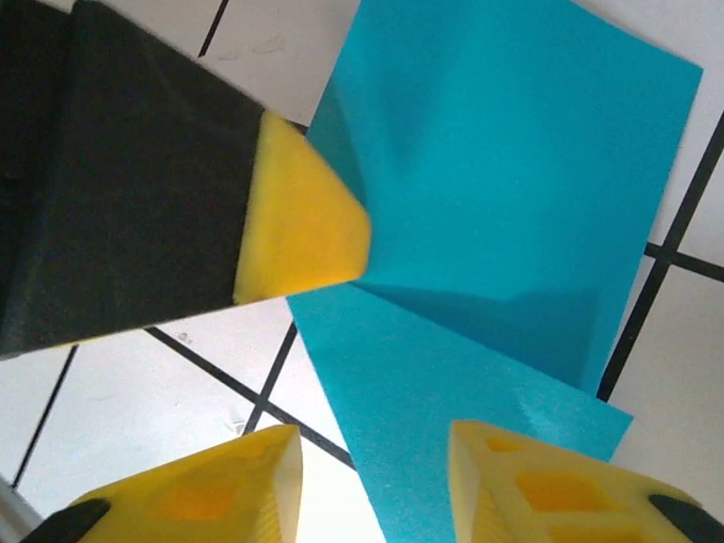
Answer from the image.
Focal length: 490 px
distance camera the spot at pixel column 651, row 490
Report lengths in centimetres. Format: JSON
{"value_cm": 6.4}
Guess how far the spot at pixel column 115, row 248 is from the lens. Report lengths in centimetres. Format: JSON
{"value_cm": 7.7}
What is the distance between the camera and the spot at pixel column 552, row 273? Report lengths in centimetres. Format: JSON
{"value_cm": 14.3}
